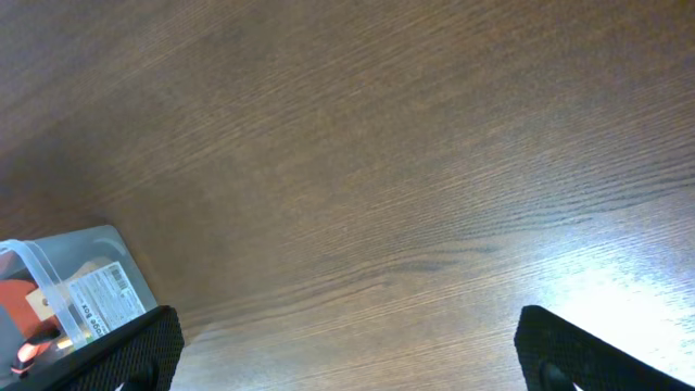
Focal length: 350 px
Does reaching the printed label near (106, 302) mean moving the hand left or right?
left
With 30 cm more along my pointing direction, would I still be short of the printed label near (106, 302)?
No
